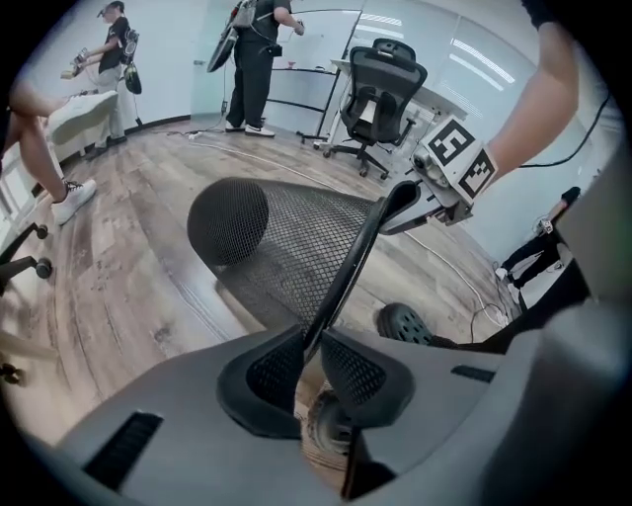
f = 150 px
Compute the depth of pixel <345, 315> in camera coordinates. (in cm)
33.3 cm
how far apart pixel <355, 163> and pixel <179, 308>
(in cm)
169.3 cm
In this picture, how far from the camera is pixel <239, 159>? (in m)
0.734 m
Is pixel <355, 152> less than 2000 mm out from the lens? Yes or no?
Yes
